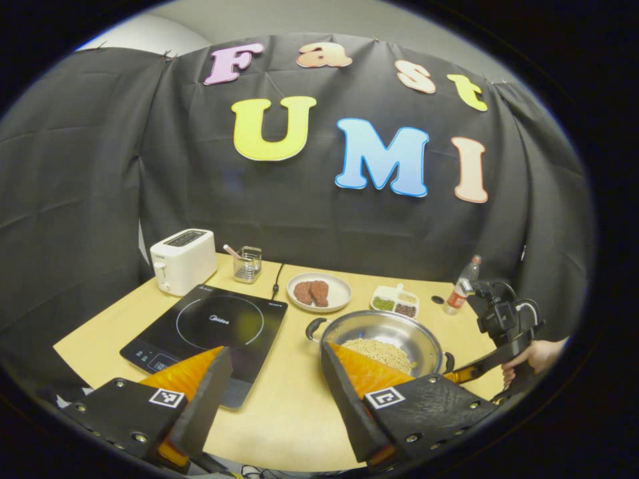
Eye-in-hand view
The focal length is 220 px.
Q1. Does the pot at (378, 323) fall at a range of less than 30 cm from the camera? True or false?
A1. false

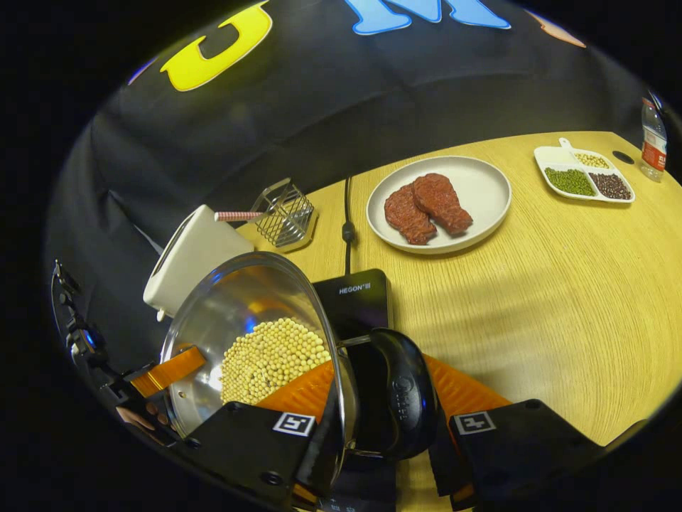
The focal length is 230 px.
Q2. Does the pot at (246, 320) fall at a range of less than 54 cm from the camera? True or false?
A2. true

